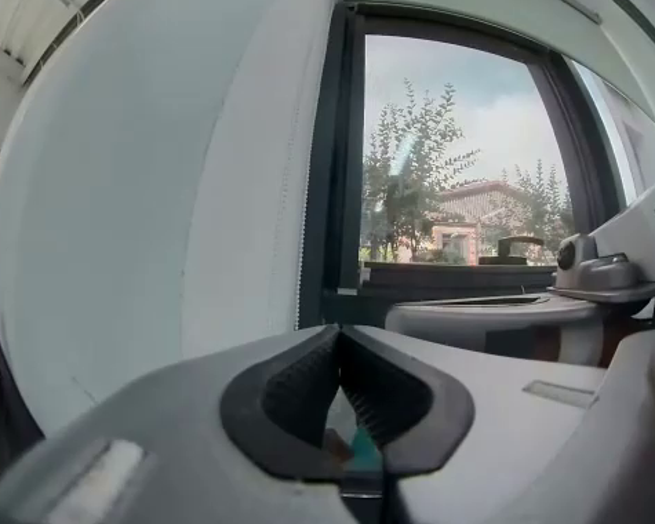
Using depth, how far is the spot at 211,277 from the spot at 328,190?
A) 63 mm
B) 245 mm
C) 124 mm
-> B
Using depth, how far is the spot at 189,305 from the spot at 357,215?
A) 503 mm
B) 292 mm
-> B
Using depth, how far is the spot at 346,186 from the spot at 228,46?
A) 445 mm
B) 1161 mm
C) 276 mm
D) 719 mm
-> C
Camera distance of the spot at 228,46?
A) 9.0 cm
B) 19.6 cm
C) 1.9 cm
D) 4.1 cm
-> A
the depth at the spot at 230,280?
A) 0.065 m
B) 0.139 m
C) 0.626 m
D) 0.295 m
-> B
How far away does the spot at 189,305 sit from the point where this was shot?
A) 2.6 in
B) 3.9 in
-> B
